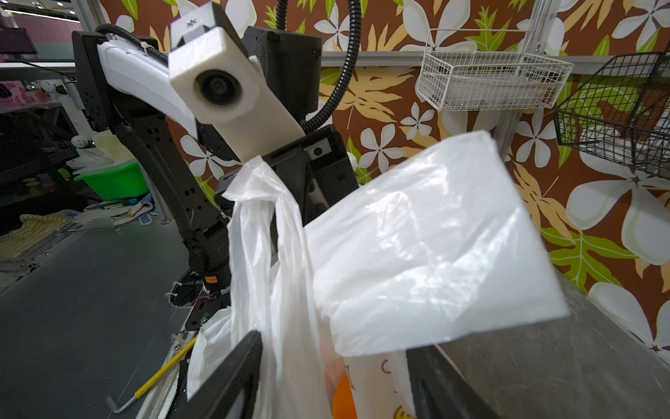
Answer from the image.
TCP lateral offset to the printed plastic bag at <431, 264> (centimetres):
2.8 to the right
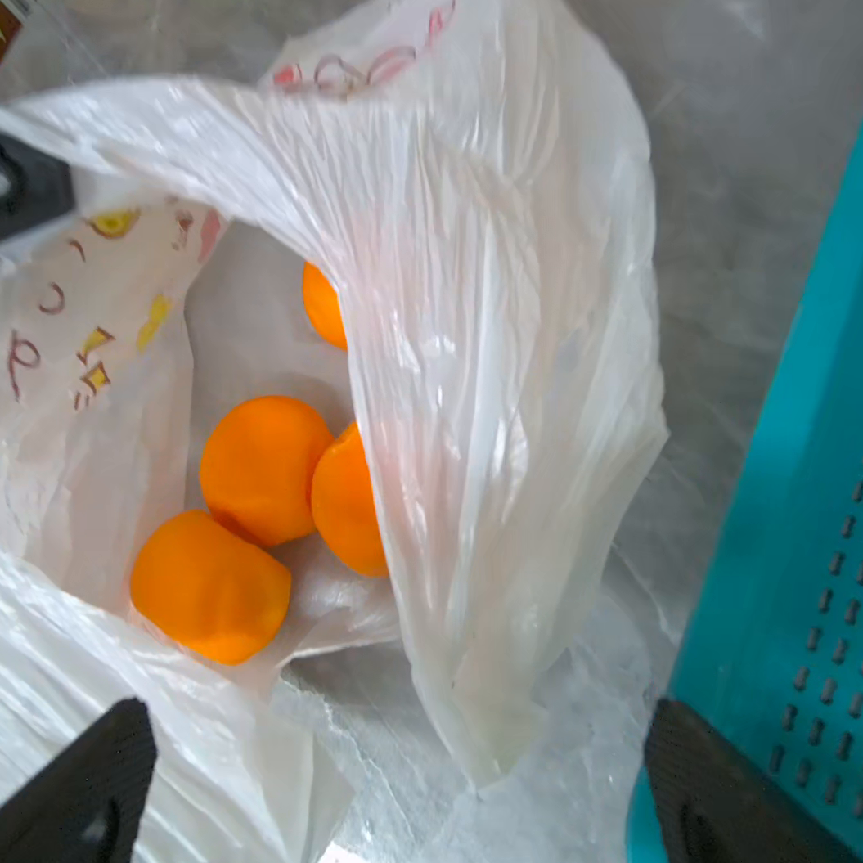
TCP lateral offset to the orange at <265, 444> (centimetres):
6.8 to the left
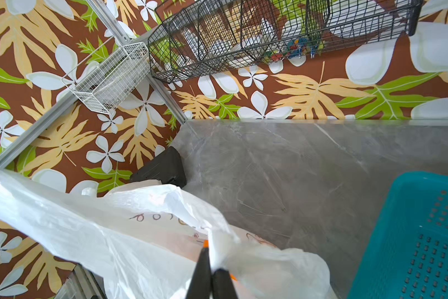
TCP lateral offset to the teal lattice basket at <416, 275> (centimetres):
33.1 to the right
